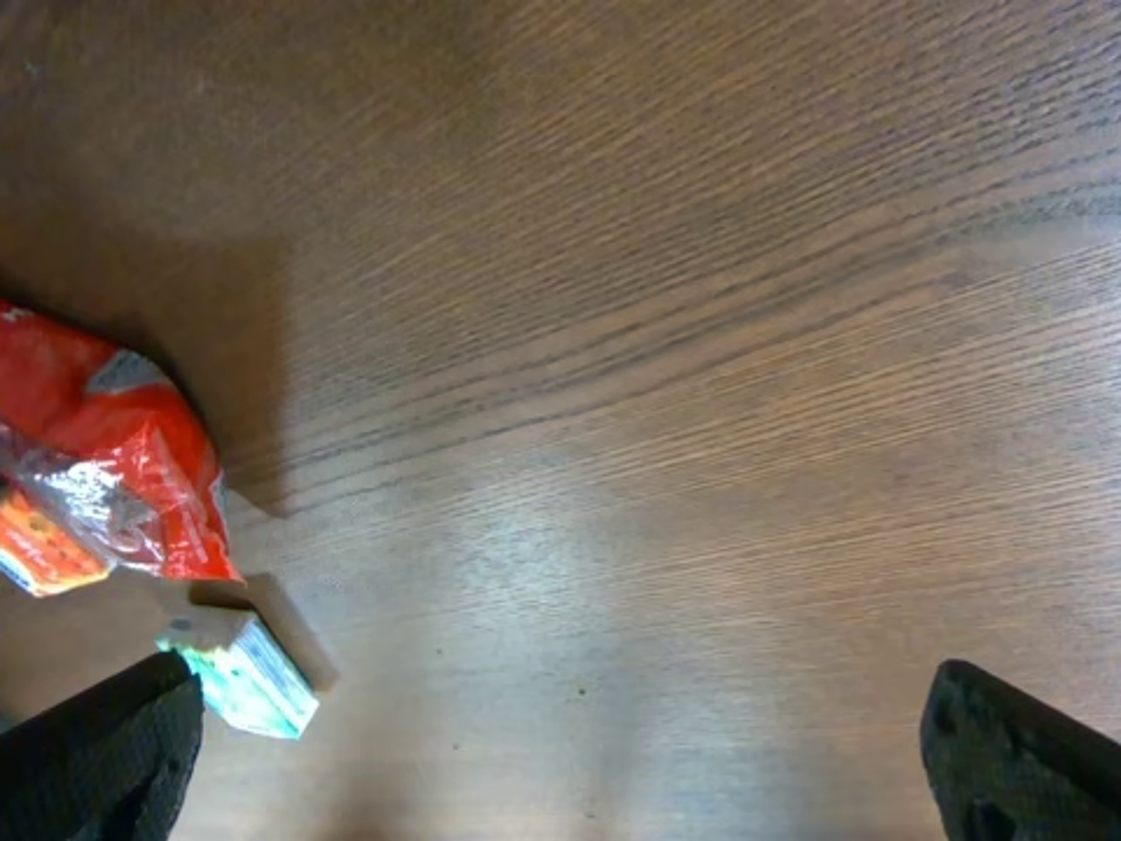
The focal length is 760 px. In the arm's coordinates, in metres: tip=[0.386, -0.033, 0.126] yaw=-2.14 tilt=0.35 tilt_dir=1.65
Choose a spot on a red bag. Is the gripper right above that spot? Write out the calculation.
Red bag: at (68, 407)
Where the gripper would land: (704, 262)
Gap right in the picture ≈ -0.205 m
Gap up in the picture ≈ -0.066 m
Picture right, in the arm's axes = (cos(yaw), sin(yaw)) = (cos(-2.14), sin(-2.14)) = (-0.539, -0.842)
Picture up, in the arm's axes = (-sin(yaw), cos(yaw)) = (0.842, -0.539)
Move = gap right × picture right + gap up × picture up = -0.205 × (-0.539, -0.842) + (-0.066) × (0.842, -0.539) = (0.055, 0.208) m
Goal = tip + move = (0.386, -0.033) + (0.055, 0.208) = (0.441, 0.175) m
Length of the move = √(0.055² + 0.208²) = 0.215 m
Lined up (within 0.02 m)? 0.215 ≥ 0.02, so no
